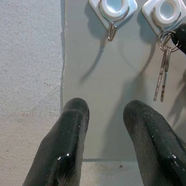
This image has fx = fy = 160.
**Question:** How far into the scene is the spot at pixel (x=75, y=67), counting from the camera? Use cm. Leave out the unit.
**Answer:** 18.9

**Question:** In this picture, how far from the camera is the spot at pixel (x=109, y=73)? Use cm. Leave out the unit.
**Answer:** 19.5

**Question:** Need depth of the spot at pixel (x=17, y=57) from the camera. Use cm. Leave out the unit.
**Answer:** 18.0

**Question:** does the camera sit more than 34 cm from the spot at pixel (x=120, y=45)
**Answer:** No

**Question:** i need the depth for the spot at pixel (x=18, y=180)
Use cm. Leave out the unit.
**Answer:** 22.4

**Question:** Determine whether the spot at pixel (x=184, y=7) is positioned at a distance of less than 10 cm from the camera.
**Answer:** No

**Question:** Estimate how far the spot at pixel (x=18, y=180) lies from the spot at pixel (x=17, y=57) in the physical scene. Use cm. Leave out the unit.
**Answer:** 17.2

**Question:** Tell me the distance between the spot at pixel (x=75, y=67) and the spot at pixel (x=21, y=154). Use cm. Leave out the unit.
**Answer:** 13.9

